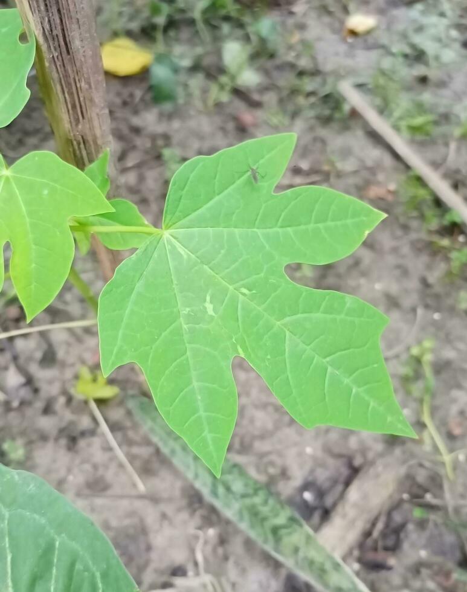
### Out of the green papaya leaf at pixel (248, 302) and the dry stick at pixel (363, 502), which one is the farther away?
dry stick

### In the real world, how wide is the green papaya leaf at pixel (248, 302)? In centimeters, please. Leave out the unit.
10.3

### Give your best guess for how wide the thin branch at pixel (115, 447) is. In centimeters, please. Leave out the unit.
0.3

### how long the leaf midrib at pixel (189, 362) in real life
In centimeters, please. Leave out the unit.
7.2

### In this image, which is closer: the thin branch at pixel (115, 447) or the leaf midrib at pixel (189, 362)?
leaf midrib

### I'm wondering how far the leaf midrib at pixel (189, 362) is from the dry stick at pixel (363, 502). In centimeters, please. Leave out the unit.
16.4

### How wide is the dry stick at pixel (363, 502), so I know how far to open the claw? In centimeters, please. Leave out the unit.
1.8

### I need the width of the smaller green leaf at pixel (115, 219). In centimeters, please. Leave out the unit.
1.7

